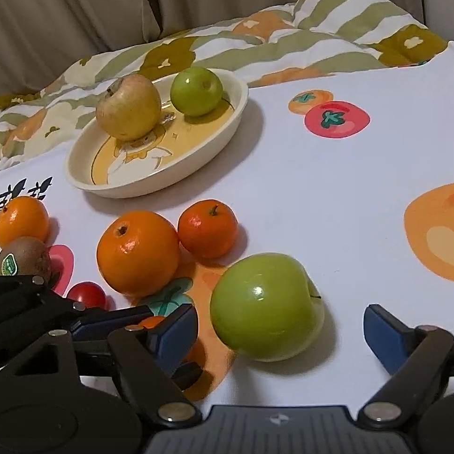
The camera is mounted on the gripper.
Operator: Taking the kiwi as the starting point, is the large apple at <127, 113> up or down in the frame?
Robot: Up
Operator: Relative to the green apple at <266, 303>, where is the plate at <104, 166> along the camera's left/right, up/down and forward/back axes?
Robot: Left by 17.7 cm / up by 9.7 cm / forward by 18.6 cm
Operator: To get to the kiwi, must the plate at <104, 166> move right or left in the picture?
Robot: Left
Operator: hey, in this photo is the large apple at <127, 113> on the left or right side of the green apple at <266, 303>?
Robot: Left
Operator: Compared with 7 cm, is the green apple at <266, 303> wider?
Robot: No
